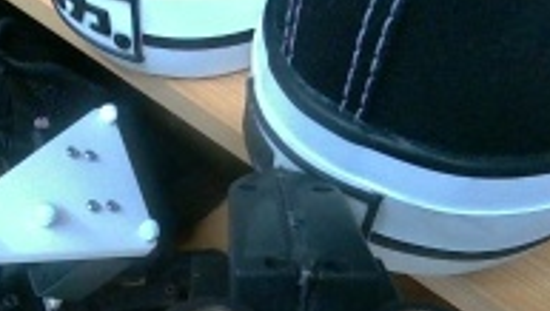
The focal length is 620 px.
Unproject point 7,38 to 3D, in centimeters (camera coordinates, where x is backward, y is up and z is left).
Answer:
(-24.0, 4.6, 10.6)

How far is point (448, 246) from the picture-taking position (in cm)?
11.5

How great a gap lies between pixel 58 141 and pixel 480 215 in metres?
0.137

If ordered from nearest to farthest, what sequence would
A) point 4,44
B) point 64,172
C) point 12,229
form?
point 12,229 < point 64,172 < point 4,44

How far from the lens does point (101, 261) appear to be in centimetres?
19.5

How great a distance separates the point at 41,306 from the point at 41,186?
0.181ft

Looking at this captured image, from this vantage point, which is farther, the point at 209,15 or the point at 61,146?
the point at 61,146

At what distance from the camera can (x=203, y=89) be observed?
14.0cm

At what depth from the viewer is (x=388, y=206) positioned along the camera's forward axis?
0.329 feet

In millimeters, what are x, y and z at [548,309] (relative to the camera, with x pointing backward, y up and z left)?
(-116, -28, -50)

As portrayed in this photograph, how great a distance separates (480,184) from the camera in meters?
0.105

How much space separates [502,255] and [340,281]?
0.173ft

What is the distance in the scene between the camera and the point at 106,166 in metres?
0.201

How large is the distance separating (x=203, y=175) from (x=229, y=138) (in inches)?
7.00

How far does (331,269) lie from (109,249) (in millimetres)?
116

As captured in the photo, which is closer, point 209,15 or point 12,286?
point 209,15

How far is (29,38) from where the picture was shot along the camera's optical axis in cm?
24.2

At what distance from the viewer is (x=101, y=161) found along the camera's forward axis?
0.202m

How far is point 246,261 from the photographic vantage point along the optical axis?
0.268 feet

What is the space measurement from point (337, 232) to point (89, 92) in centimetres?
17.4

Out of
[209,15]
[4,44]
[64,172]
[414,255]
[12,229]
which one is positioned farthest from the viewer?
[4,44]

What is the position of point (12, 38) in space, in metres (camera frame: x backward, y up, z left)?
(-0.241, 0.047, 0.104)

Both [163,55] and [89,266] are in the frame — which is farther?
[89,266]
